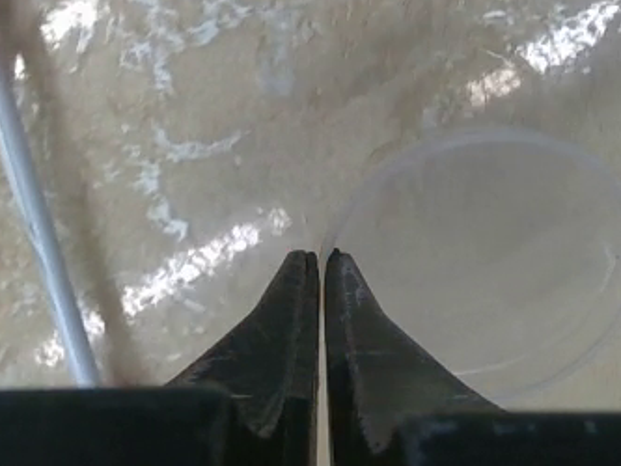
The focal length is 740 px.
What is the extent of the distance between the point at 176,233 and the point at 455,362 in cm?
8.4

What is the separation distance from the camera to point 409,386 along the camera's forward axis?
81 mm

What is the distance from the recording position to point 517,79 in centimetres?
16.9

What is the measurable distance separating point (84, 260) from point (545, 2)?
135mm

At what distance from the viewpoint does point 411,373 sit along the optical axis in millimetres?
86

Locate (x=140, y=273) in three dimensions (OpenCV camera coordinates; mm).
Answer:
(-46, 11, 202)

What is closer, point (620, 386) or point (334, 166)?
point (334, 166)

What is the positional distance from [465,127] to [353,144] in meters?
0.027

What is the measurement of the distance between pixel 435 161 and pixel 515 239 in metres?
0.030

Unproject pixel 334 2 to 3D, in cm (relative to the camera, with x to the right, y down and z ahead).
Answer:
(0.6, -5.3, 16.5)

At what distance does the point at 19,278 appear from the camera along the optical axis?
0.207m

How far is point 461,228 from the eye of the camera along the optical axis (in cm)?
18.8

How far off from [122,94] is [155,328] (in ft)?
0.224

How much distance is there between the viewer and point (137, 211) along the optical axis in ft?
0.636

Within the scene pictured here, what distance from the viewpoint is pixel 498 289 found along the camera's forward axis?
19.5cm

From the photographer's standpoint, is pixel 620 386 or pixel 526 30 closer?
pixel 526 30

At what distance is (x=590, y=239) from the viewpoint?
0.186 m

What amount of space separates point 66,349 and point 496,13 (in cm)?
14.0

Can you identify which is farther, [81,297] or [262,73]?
[81,297]

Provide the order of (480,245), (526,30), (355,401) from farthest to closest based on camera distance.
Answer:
1. (480,245)
2. (526,30)
3. (355,401)

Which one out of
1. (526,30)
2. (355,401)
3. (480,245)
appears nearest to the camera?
(355,401)

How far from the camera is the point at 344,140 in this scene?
0.590ft

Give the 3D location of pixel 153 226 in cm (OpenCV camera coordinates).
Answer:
(-4.1, -0.2, 19.6)
